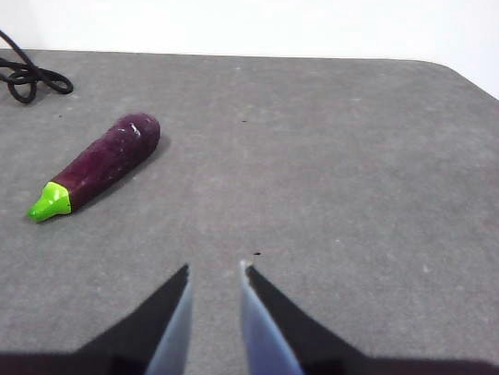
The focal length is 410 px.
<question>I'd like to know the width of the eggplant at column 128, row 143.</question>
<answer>I'd put it at 3.7 centimeters.</answer>
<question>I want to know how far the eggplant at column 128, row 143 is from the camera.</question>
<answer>Approximately 38.5 centimeters.</answer>
